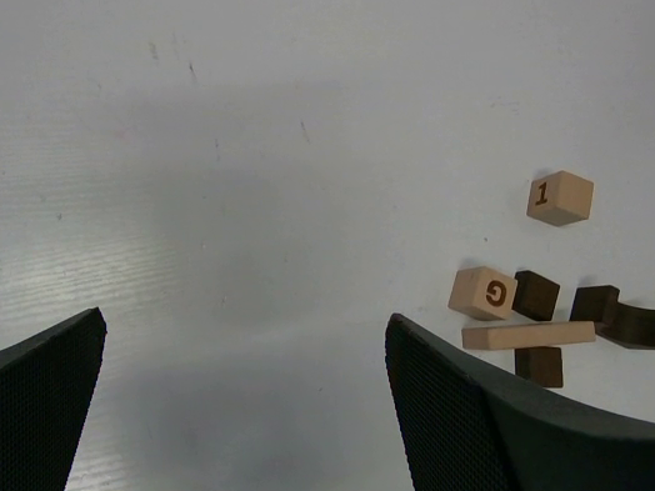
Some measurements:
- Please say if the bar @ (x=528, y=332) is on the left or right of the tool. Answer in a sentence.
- Relative to my fingers, the bar @ (x=528, y=332) is on my right.
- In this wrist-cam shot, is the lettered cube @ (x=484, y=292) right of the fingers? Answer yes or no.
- Yes.
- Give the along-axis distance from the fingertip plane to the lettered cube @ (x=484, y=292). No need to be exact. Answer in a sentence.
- Depth-wise, along the approach, the lettered cube @ (x=484, y=292) lies in front of the fingers by 5 inches.
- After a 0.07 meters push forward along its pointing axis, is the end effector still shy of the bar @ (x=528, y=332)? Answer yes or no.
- Yes.
